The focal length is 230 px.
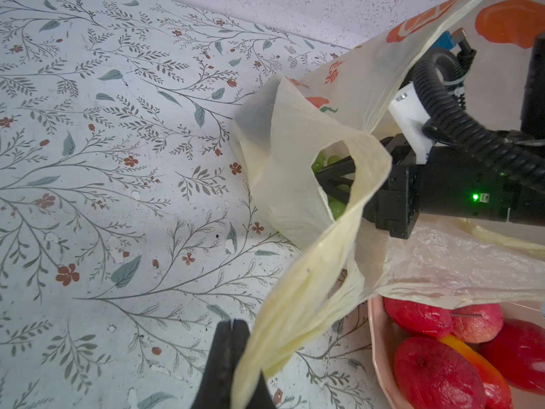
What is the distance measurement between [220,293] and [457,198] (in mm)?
212

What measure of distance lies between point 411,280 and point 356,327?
8.0cm

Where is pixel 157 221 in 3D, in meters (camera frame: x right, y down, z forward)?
(-0.125, 0.017, 0.231)

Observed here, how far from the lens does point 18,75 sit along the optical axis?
0.231 m

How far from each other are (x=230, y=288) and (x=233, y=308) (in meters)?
0.018

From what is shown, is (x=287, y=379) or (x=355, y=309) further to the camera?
(x=355, y=309)

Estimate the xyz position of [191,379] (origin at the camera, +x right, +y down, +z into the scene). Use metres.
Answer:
(-0.071, 0.143, 0.192)

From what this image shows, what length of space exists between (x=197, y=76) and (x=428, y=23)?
0.279 meters

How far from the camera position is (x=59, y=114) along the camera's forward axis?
0.232 metres

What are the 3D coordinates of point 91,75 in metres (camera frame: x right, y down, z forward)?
(-0.240, -0.161, 0.267)

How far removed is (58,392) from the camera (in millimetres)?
154

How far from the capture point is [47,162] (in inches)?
8.21

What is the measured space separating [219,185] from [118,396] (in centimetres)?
20.7

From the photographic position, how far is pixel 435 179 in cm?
20.3

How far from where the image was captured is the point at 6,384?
0.469ft

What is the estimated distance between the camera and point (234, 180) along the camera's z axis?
286 mm

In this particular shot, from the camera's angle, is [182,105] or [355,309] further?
[182,105]

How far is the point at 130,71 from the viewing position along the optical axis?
11.41 inches

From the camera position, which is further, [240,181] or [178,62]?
[178,62]

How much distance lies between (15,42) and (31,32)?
1.05 inches

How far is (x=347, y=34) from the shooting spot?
0.539 m
